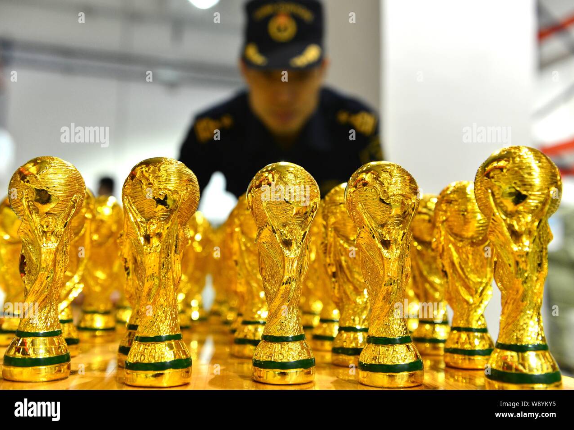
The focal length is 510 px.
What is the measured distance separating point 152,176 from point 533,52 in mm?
1315

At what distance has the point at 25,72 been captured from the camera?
187 centimetres

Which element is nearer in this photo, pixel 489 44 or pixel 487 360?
pixel 487 360

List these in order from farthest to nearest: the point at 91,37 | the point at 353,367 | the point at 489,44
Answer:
the point at 91,37
the point at 489,44
the point at 353,367

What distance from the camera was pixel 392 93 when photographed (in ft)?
4.85

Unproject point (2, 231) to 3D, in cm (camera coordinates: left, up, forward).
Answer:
(48, -3, 85)

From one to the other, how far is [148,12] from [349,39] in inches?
27.0

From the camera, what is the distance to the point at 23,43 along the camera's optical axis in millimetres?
1864

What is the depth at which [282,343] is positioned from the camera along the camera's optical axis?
571 mm

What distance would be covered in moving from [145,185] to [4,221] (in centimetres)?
43

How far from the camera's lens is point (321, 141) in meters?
1.49

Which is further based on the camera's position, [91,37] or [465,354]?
[91,37]

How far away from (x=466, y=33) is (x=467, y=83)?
14cm

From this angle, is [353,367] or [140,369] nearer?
[140,369]

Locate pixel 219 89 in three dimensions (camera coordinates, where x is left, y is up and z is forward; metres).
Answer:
(0.22, 0.40, 1.62)

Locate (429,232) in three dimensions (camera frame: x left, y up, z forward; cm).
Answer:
(-22, -3, 79)

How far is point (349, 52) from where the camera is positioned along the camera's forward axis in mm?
1513

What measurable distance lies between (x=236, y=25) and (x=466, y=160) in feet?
2.67

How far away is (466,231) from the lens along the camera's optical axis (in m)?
0.70

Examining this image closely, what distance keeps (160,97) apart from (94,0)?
16.0 inches

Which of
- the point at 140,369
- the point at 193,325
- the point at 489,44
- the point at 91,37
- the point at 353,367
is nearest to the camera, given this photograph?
the point at 140,369

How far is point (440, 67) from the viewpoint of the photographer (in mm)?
1459

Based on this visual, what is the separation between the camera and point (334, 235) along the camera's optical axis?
2.46 feet
